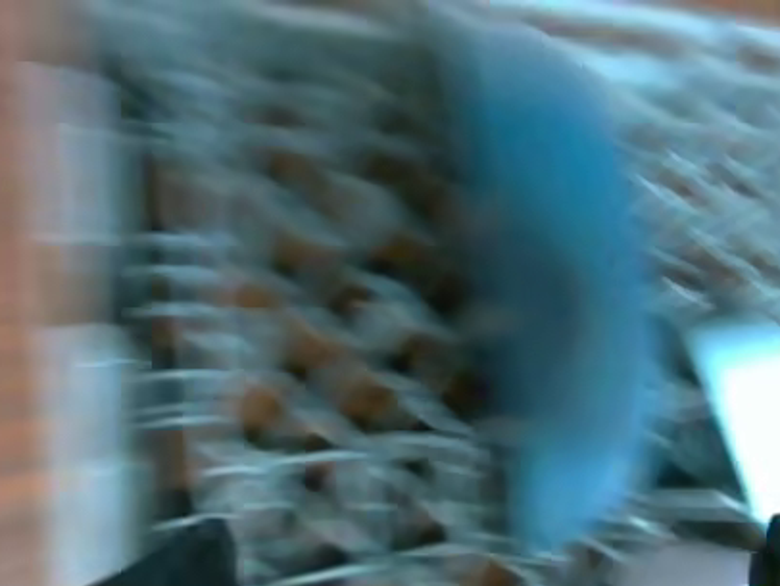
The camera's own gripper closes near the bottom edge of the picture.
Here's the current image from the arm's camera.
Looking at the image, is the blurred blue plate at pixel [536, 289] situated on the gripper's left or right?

My answer: right.

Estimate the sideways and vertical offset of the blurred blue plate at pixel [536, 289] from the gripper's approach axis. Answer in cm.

The gripper should go 2.2cm to the right and 2.0cm down.

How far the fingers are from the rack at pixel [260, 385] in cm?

24.1cm from the fingertips.

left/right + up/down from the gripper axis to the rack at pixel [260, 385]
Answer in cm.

To center the rack at pixel [260, 385] on the tool axis, the gripper moves 11.2cm to the left and 7.6cm down.

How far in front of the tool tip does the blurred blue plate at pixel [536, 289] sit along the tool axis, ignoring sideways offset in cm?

I'd say 18.5cm.

